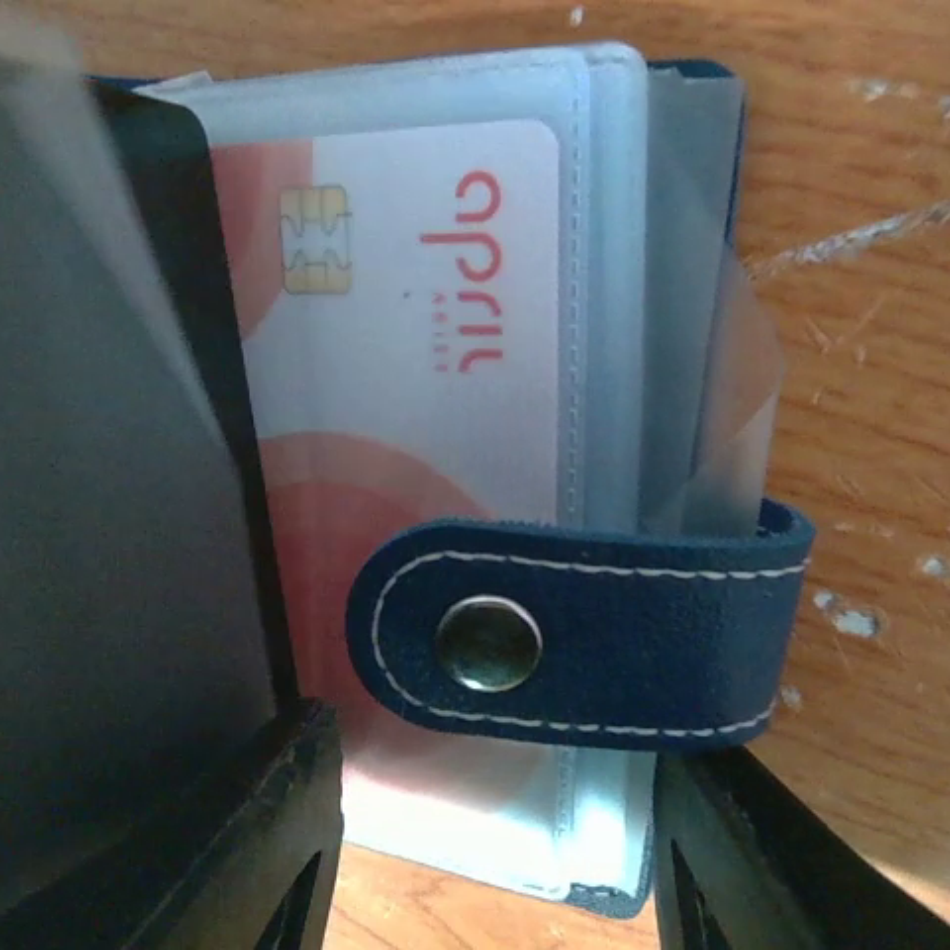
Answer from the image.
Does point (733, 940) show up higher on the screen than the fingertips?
no

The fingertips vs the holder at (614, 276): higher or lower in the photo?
lower

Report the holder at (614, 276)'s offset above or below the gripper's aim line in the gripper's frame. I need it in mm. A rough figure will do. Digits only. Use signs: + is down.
-56

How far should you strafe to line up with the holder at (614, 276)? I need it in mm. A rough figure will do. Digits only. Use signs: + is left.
-10

